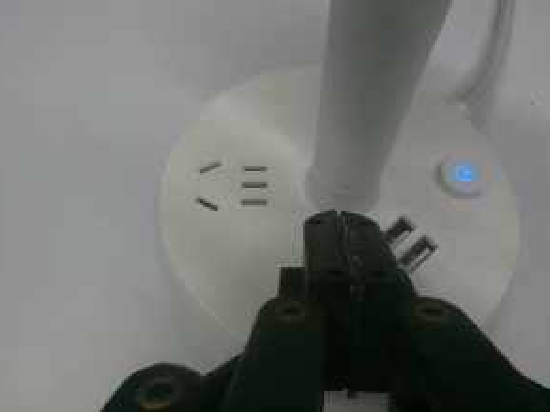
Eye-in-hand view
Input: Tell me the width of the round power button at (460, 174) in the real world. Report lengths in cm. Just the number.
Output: 1.6
